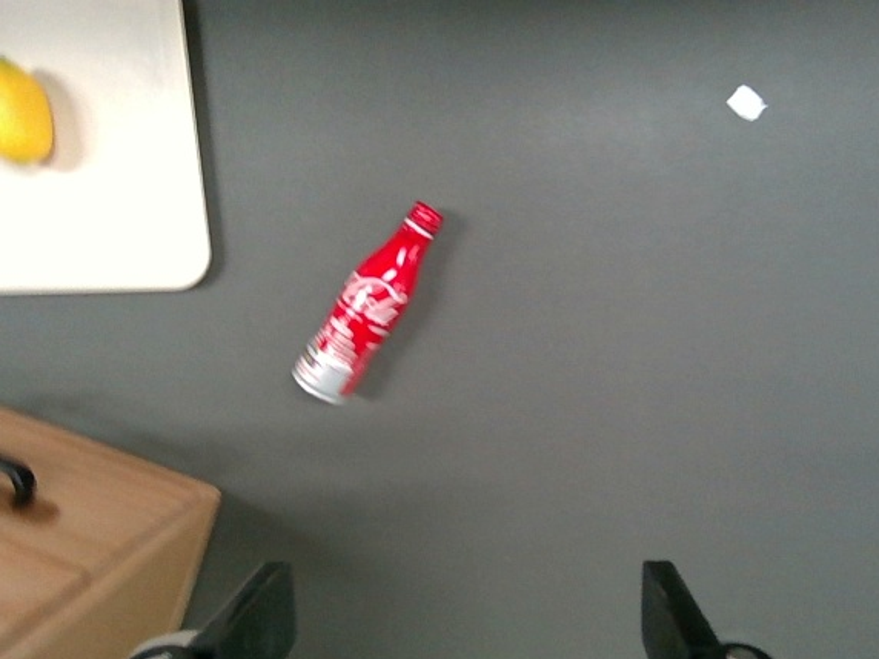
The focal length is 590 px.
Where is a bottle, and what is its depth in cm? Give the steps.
Pixel: (377, 292)
Edges: (313, 394), (430, 208)
Apparent size = √((430 − 313)² + (394 − 208)²) = 220 px
Actual size ≈ 18.5 cm
Depth = focal length × actual size ÷ apparent size = 590 × 18.5 ÷ 220 = 49.6 cm
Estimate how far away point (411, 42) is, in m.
0.493
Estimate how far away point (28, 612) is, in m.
0.354
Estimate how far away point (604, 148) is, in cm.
51.0
